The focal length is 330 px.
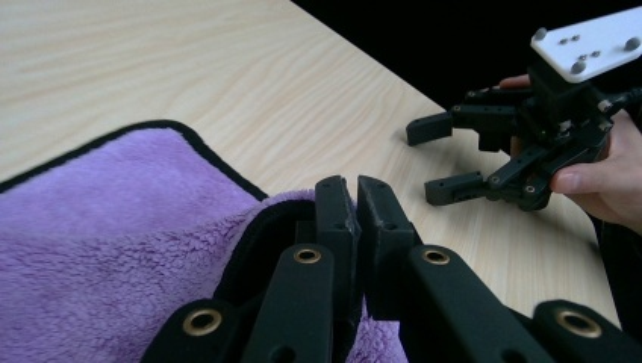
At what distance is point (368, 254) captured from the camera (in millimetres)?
83

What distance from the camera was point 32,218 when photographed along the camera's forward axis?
0.441ft

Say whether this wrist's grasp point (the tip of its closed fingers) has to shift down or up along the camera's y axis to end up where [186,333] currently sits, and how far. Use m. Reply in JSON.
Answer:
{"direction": "down", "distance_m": 0.017}

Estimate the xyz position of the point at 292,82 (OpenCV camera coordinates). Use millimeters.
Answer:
(-25, -88, 291)

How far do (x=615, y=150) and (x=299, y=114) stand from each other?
0.744ft

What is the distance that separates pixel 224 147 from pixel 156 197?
0.192 feet

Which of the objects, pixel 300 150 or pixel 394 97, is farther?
pixel 394 97

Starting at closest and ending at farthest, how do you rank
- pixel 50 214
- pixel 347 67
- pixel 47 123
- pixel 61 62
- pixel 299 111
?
pixel 50 214 → pixel 47 123 → pixel 61 62 → pixel 299 111 → pixel 347 67

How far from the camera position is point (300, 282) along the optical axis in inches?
2.48

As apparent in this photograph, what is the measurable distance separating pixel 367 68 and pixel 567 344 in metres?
0.359

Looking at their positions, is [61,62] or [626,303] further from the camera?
[626,303]

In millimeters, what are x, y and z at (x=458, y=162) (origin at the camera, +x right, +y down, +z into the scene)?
(135, -19, 323)

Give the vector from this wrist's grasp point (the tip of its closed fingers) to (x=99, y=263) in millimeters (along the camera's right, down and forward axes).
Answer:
(-90, 22, 5)

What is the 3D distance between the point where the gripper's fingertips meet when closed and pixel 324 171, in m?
0.121

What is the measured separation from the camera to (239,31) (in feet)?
1.017

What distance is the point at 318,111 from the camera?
0.279 metres

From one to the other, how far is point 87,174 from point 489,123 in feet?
0.929

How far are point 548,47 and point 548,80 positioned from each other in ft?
0.070

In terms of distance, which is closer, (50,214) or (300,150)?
(50,214)

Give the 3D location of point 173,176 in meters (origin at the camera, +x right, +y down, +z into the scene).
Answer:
(-0.078, -0.003, 0.174)

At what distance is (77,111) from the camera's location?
181 mm

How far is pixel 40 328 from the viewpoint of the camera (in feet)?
0.380

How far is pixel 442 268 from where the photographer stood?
0.221 feet

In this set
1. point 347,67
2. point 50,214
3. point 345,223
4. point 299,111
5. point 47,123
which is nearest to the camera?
point 345,223

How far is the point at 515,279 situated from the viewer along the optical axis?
24.3 centimetres

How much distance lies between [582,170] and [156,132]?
272 millimetres

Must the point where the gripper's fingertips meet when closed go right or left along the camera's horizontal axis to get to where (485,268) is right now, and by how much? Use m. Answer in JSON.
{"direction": "right", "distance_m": 0.110}
